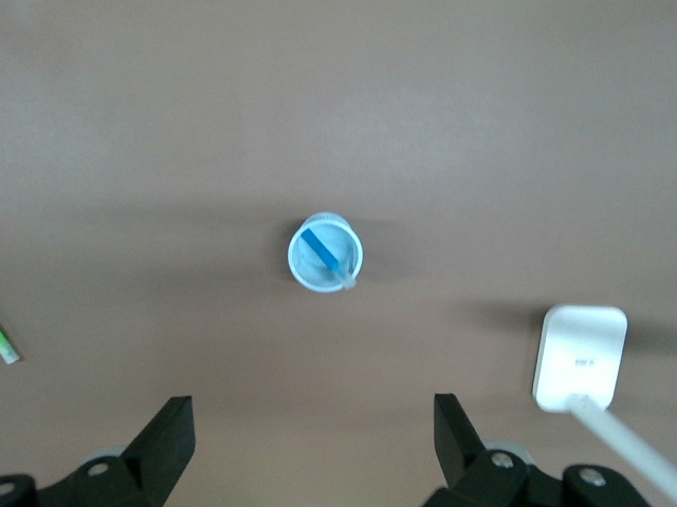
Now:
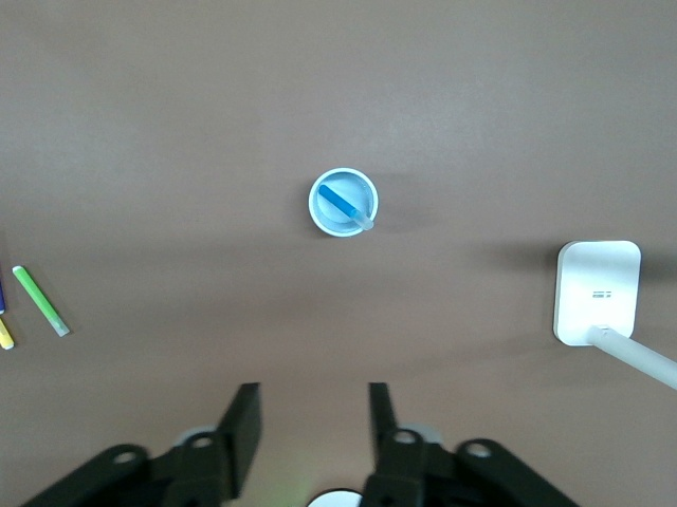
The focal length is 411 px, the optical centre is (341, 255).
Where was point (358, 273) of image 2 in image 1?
[335, 320]
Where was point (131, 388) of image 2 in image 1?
[83, 421]
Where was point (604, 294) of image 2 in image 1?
[587, 361]
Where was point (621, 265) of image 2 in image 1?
[606, 333]
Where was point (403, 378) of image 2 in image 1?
[374, 430]
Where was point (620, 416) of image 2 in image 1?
hidden
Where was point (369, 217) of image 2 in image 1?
[351, 273]
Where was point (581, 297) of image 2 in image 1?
[563, 363]
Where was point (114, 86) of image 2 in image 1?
[85, 100]
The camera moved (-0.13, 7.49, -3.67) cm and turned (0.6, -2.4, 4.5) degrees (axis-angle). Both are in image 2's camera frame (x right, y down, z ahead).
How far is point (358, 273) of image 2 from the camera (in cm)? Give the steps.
Same point in image 1: (335, 320)
Lens distortion: small
With the camera's turn undone = (335, 320) rotated by (-0.6, 2.4, -4.5) degrees = (358, 324)
Disparity in y = 324 − 273 = 51 px
Pixels from centre = 324 − 255 = 69 px
Depth = (focal length × move down − pixels from centre × move ahead) / disparity = (411 × 7.49 − 69 × (-3.67)) / 51 = (3078.39 − (-253.23)) / 51 = 3331.62 / 51 = 65.3 cm
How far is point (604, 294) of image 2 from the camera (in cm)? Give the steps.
Same point in image 1: (587, 361)
Lens distortion: small
With the camera's turn undone = (587, 361) rotated by (-0.6, 2.4, -4.5) degrees = (620, 348)
Disparity in y = 348 − 294 = 54 px
Pixels from centre = 348 − 255 = 93 px
Depth = (focal length × move down − pixels from centre × move ahead) / disparity = (411 × 7.49 − 93 × (-3.67)) / 54 = (3078.39 − (-341.31)) / 54 = 3419.7 / 54 = 63.3 cm
